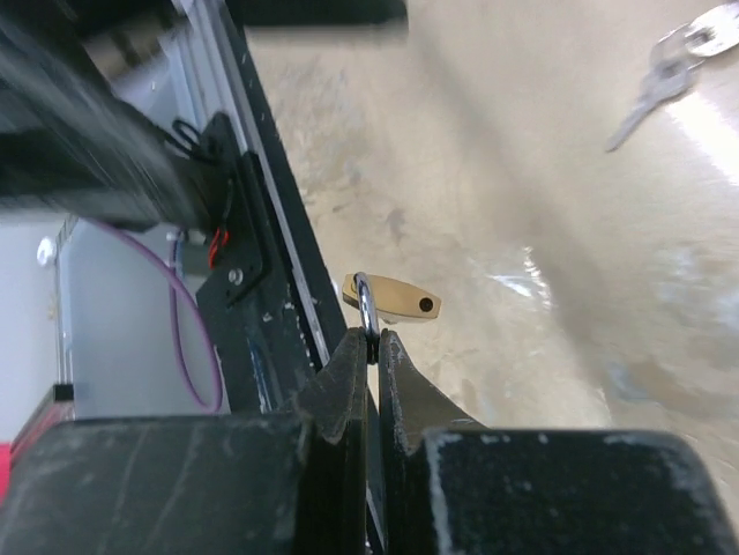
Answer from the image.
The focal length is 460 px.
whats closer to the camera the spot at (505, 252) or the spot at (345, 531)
The spot at (345, 531).

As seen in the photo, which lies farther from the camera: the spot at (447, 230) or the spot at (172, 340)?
The spot at (172, 340).

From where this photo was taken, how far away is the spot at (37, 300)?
0.864 m.

